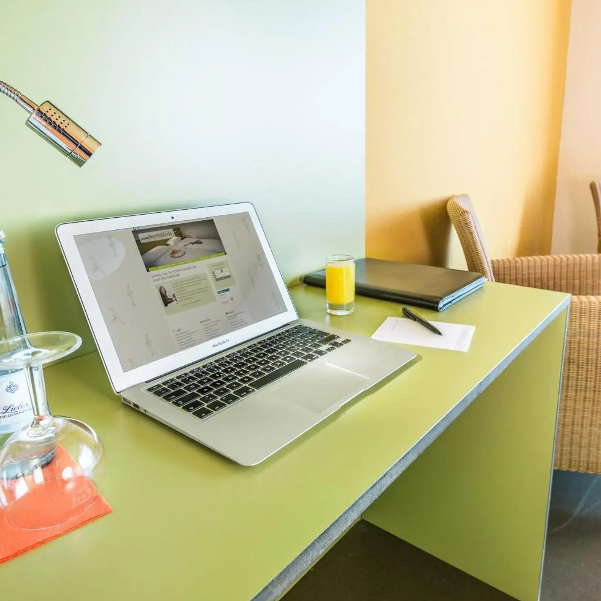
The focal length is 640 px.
the upside-down wine glass near (45,445) camera depth = 477 mm
depth reading for the black leather folder = 987 mm
the laptop keyboard camera depth = 671 mm
the spot at (466,495) depth = 1127 mm
distance camera to the spot at (68,89) = 670 mm
the laptop camera range = 730 mm
